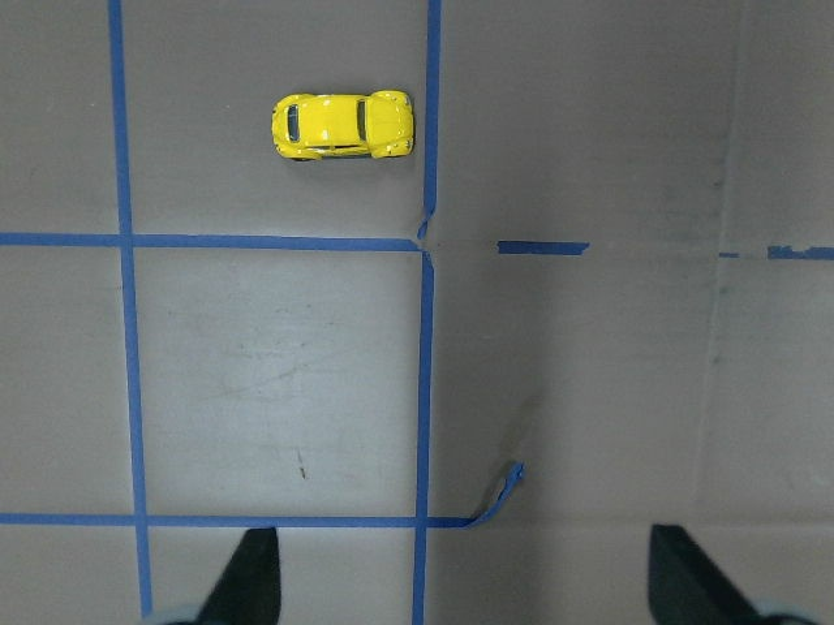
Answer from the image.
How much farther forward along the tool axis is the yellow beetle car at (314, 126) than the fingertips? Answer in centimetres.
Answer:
Roughly 28.8 centimetres.
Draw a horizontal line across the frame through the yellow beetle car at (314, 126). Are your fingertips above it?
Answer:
No.
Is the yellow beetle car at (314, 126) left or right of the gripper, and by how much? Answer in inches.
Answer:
Left by 3.5 inches.
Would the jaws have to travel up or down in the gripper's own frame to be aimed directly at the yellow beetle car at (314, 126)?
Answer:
Up.
